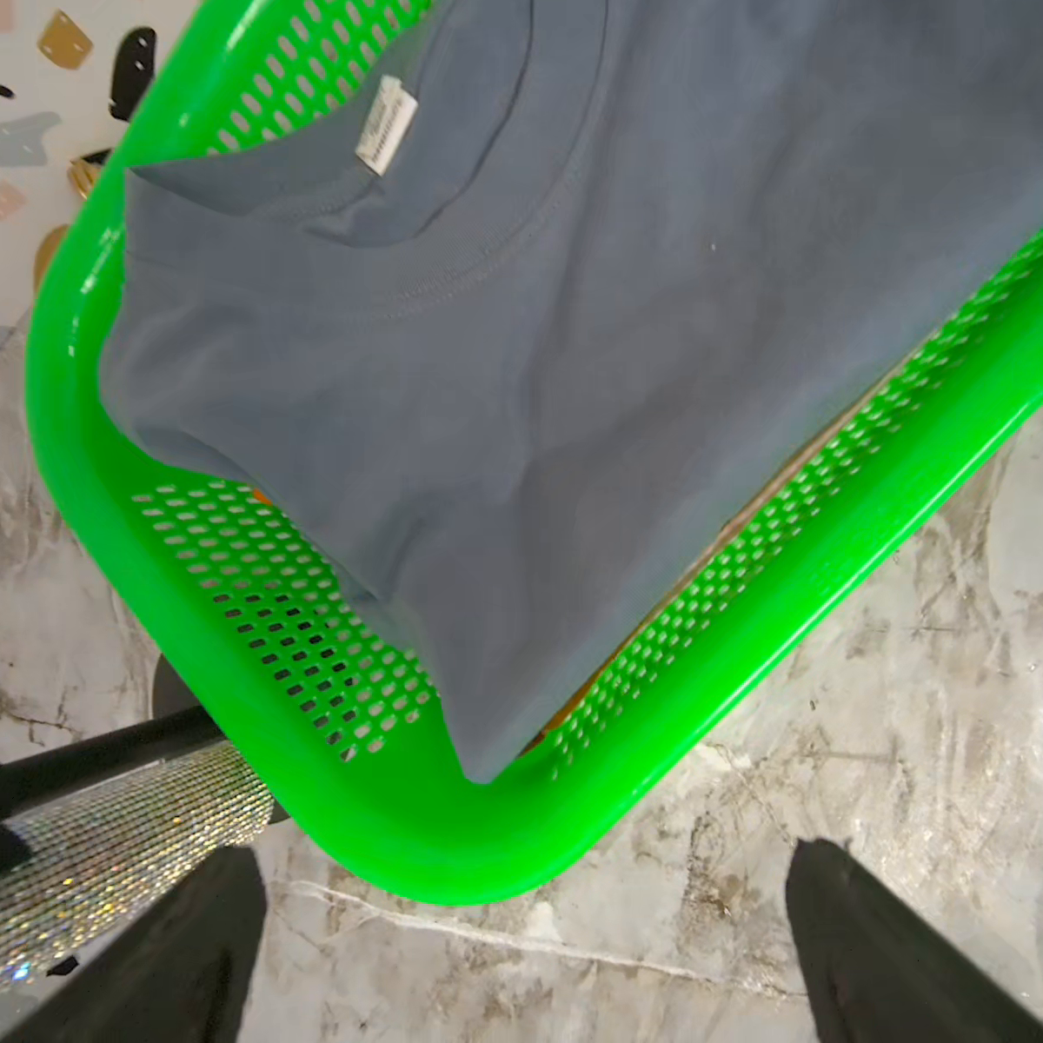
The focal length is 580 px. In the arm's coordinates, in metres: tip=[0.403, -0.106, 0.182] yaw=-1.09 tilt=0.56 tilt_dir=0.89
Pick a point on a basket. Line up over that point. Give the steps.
Basket: pixel (322, 700)
Going straight down, the gripper lands at: (596, 728)
Error right in the image ≈ -0.103 m
Error up in the image ≈ 0.000 m
Image right, in the arm's axes = (cos(yaw), sin(yaw)) = (cos(-1.09), sin(-1.09)) = (0.462, -0.887)
Image up, in the arm's axes = (-sin(yaw), cos(yaw)) = (0.887, 0.462)
Move = error right × image right + error up × image up = -0.103 × (0.462, -0.887) + 0.000 × (0.887, 0.462) = (-0.048, 0.091) m
New position = tip + move = (0.403, -0.106) + (-0.048, 0.091) = (0.355, -0.015) m
Distance to move = √((-0.048)² + 0.091²) = 0.103 m
Lined up already (within 0.02 m)? 0.103 ≥ 0.02, so no
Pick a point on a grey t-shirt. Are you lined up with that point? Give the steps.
Grey t-shirt: pixel (513, 393)
Going straight down, the gripper lands at: (596, 728)
Error right in the image ≈ -0.031 m
Error up in the image ≈ 0.103 m
Image right, in the arm's axes = (cos(yaw), sin(yaw)) = (cos(-1.09), sin(-1.09)) = (0.462, -0.887)
Image up, in the arm's axes = (-sin(yaw), cos(yaw)) = (0.887, 0.462)
Move = error right × image right + error up × image up = -0.031 × (0.462, -0.887) + 0.103 × (0.887, 0.462) = (0.077, 0.075) m
New position = tip + move = (0.403, -0.106) + (0.077, 0.075) = (0.480, -0.031) m
Distance to move = √(0.077² + 0.075²) = 0.107 m
Lined up (within 0.02 m)? 0.107 ≥ 0.02, so no
